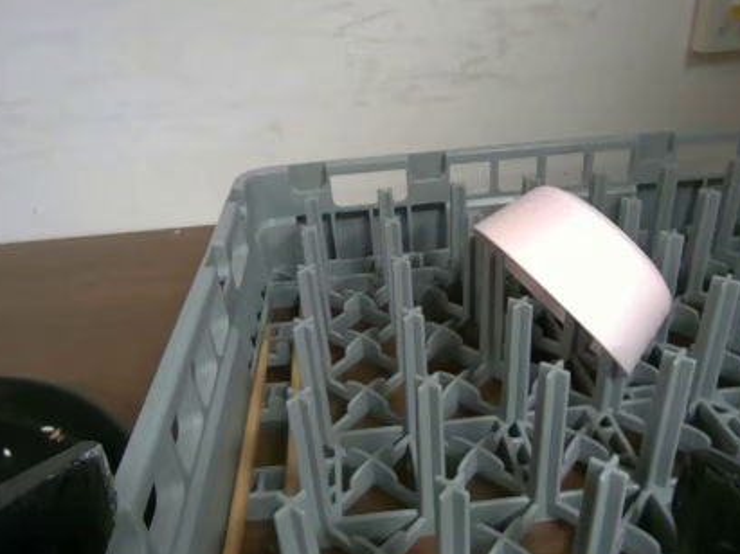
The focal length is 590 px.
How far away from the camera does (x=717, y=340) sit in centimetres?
31.6

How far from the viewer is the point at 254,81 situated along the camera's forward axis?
0.573 meters

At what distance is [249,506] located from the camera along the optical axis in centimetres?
29.8

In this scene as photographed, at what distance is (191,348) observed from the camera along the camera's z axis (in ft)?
0.896

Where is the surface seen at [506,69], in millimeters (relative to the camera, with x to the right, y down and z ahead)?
(138, -210, 580)

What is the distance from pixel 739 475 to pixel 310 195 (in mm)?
420

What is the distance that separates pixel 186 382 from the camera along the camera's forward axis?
0.260 m

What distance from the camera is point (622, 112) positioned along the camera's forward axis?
1.988 feet

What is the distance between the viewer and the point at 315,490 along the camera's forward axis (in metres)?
0.269

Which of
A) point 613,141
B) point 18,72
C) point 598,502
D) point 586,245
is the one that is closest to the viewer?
point 598,502

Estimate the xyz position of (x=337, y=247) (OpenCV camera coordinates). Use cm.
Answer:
(-2.8, -2.6, 50.7)

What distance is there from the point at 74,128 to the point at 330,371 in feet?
1.313

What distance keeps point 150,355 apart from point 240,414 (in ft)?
0.465

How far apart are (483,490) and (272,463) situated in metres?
0.116

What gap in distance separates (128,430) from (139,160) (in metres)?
0.342

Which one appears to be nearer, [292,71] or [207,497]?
[207,497]

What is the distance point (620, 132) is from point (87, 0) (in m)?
0.543

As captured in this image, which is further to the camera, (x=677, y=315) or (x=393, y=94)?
(x=393, y=94)

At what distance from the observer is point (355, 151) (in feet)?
2.008

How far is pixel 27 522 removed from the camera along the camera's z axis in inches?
2.97

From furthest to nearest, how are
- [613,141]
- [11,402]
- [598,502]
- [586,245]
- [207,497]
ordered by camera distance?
[613,141]
[11,402]
[586,245]
[207,497]
[598,502]

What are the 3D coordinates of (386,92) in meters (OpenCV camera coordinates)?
(0.017, -0.186, 0.585)

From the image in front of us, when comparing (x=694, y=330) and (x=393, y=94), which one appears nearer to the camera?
(x=694, y=330)
